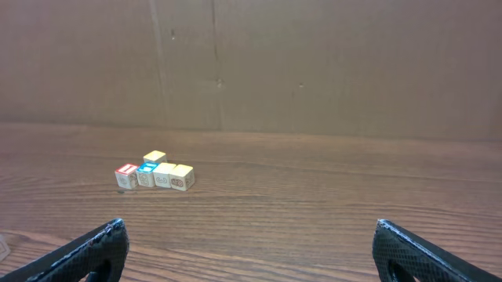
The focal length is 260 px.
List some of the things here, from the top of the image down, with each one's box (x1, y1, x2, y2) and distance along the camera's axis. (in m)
wooden letter block: [144, 150, 167, 164], 0.471 m
wooden letter block: [136, 162, 158, 187], 0.429 m
wooden letter block: [153, 163, 176, 188], 0.423 m
wooden letter block: [115, 164, 138, 189], 0.423 m
wooden letter block: [169, 164, 195, 191], 0.415 m

